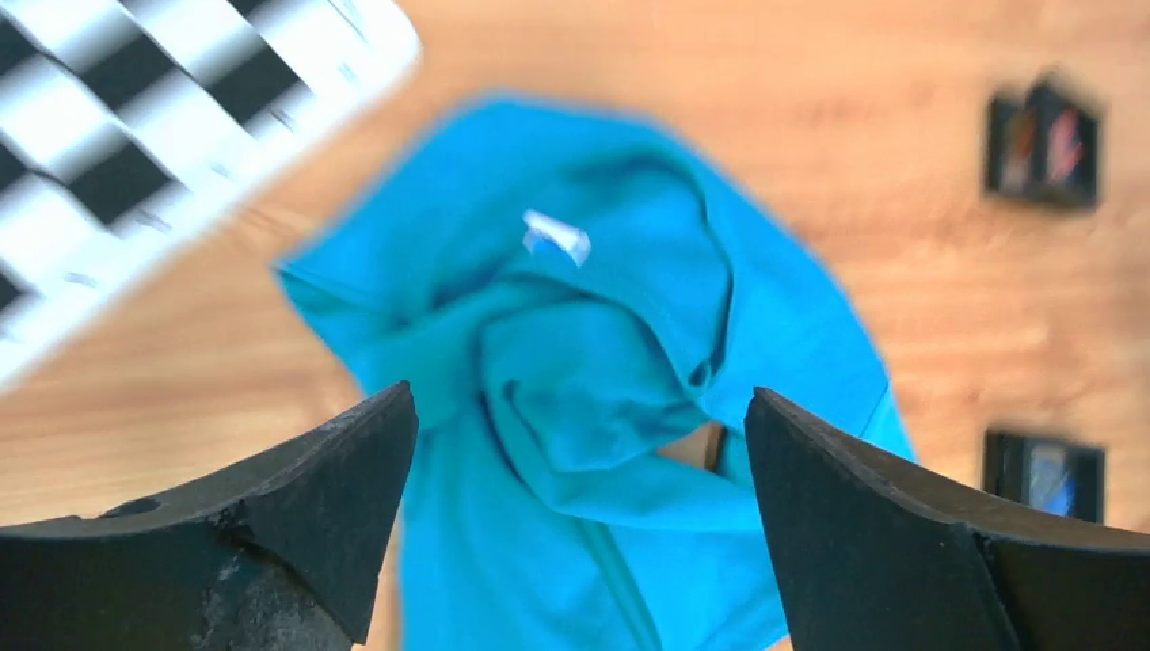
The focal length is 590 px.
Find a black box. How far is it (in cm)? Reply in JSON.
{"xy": [1043, 471], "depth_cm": 34.4}
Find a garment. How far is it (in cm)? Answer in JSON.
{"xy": [585, 545], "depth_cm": 28.0}
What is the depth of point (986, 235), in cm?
36.5
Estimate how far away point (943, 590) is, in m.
0.07
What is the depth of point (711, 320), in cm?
27.6
